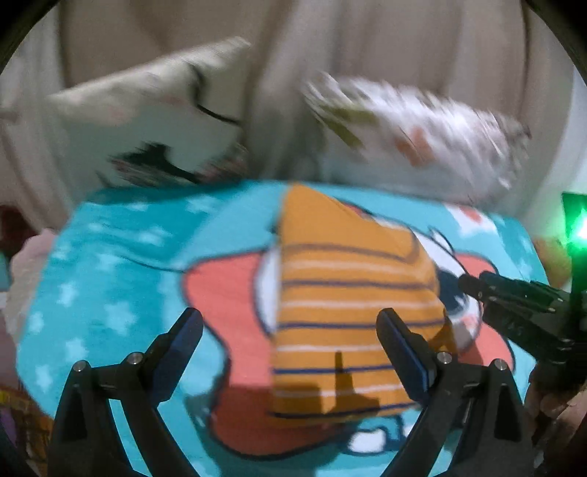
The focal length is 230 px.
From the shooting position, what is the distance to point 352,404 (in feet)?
0.505

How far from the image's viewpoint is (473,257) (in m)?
0.314

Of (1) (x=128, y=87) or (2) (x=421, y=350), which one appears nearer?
(2) (x=421, y=350)

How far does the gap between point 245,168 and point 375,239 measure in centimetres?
29.5

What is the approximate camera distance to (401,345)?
0.262 ft

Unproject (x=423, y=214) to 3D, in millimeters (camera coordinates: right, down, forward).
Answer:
(255, -61, 375)

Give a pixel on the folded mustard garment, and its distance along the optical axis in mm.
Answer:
(345,305), 202 mm

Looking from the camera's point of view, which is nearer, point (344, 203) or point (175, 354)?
point (175, 354)

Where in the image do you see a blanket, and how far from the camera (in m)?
[121, 279], 0.268 m

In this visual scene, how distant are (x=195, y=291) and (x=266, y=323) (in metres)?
0.102

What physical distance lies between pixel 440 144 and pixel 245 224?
356 millimetres

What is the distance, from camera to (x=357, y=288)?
0.212 m

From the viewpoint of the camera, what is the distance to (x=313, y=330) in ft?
0.614

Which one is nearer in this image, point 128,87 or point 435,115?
point 128,87

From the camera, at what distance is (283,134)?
0.378m

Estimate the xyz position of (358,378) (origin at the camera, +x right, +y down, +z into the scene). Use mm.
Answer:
(60, 116, 167)

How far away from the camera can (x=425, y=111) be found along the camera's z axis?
0.899 ft

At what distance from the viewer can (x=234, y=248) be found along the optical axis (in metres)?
0.311

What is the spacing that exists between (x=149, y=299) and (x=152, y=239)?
108 millimetres
